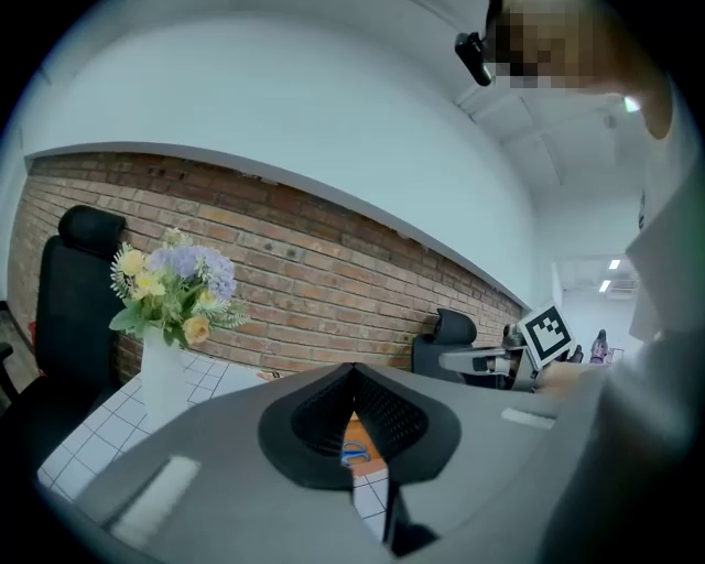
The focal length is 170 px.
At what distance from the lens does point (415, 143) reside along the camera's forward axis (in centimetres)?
61.9

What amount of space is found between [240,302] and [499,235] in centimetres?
153.9

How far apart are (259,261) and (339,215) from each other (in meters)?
0.351

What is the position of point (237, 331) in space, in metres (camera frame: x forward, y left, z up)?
(0.506, 0.399, -0.174)

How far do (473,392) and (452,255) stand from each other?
0.850 meters

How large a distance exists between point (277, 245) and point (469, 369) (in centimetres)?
61.7

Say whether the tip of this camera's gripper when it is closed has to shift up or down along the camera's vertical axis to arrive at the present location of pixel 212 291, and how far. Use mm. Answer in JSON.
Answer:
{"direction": "up", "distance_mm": 39}

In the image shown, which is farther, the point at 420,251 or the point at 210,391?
the point at 420,251

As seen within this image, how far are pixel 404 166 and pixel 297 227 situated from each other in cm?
50.0

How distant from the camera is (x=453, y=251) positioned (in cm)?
71.9

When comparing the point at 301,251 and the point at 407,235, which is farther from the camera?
the point at 407,235

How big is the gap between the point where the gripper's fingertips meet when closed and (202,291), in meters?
0.244

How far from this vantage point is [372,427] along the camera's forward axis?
0.261 ft

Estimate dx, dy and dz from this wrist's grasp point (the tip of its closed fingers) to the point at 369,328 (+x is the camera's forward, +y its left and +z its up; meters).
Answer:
(0.585, -0.071, -0.150)

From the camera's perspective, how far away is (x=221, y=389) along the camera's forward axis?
0.352 meters

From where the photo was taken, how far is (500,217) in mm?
942

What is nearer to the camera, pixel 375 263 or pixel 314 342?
pixel 314 342

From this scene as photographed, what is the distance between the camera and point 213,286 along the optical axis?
196 mm

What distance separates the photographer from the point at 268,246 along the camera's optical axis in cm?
54.4

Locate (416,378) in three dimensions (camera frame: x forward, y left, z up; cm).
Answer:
(8.3, -3.7, -5.5)

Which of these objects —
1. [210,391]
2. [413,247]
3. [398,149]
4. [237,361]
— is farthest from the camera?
[413,247]

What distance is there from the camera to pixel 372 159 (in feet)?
1.760

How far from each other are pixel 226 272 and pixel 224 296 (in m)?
0.037

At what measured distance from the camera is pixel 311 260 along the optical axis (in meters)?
0.601

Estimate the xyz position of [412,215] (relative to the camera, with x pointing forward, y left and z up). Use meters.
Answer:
(0.604, -0.239, 0.259)

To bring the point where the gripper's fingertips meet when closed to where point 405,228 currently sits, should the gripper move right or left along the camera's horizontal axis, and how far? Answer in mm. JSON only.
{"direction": "right", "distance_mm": 213}

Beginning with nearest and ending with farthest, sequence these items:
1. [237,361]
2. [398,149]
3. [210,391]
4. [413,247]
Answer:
[210,391] < [237,361] < [398,149] < [413,247]
